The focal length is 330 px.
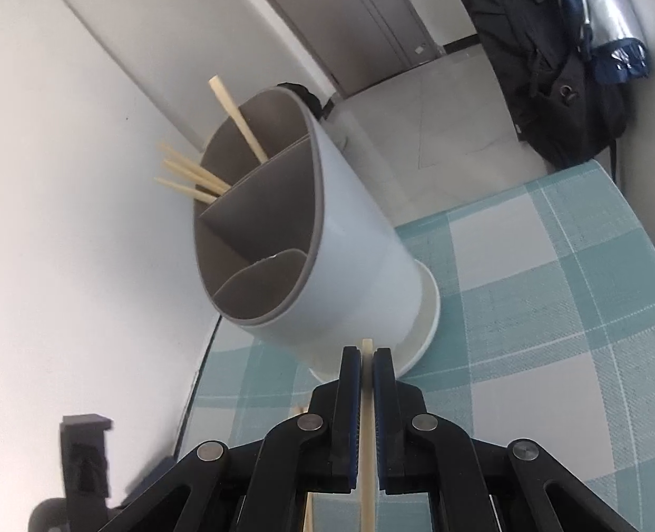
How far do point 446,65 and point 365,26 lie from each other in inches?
26.01

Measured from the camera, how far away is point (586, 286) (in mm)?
150

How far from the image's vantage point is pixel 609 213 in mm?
162

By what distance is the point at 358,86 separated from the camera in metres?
2.244

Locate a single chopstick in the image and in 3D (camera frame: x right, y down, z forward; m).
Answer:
(368, 461), at (0.013, 0.072, 0.105)

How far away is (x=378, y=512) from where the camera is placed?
14.8cm

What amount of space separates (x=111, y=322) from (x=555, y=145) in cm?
114.9

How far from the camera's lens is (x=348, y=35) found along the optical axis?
191.3cm

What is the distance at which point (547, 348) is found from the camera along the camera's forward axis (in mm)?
148

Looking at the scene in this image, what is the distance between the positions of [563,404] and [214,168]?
0.254 metres

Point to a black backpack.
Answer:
[554, 55]

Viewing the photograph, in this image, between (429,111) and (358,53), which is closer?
(429,111)

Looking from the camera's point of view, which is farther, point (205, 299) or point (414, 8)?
point (414, 8)

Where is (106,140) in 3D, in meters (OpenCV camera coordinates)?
(-0.798, -0.440, 0.896)

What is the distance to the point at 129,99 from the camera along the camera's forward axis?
0.976m

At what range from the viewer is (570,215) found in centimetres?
18.4

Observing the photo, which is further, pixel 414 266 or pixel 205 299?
pixel 205 299

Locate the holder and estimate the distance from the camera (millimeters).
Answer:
(327, 245), 139 millimeters

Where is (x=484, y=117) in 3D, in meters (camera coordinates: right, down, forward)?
(0.601, -0.596, 1.077)

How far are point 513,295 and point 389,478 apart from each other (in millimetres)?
165
